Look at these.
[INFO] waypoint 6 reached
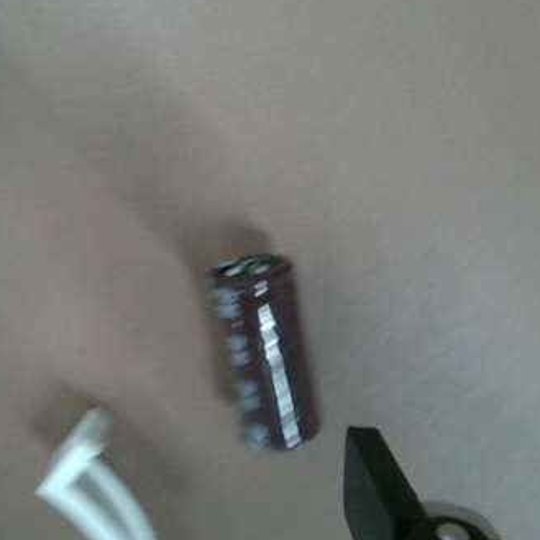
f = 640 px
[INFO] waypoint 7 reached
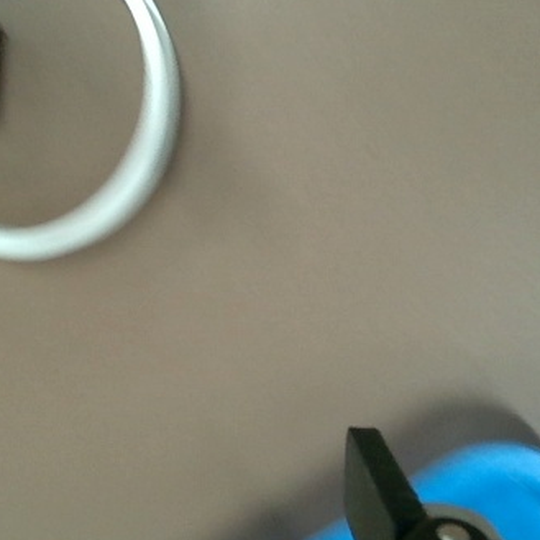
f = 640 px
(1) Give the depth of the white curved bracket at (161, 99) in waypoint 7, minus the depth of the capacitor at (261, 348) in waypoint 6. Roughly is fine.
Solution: 3 inches.
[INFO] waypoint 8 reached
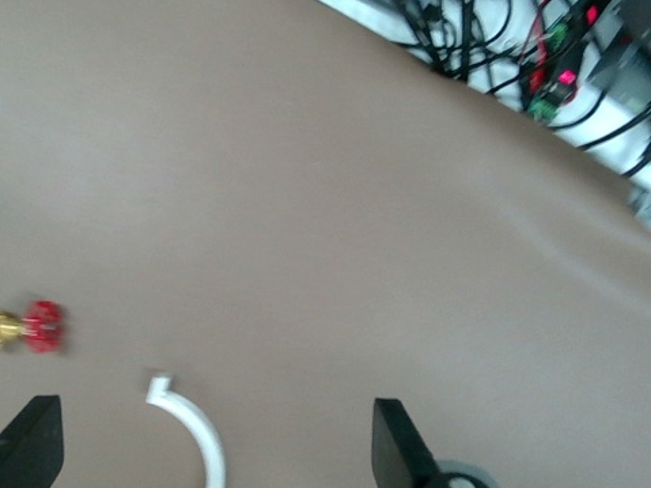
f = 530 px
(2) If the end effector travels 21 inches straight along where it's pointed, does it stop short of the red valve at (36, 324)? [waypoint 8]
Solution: Nope.
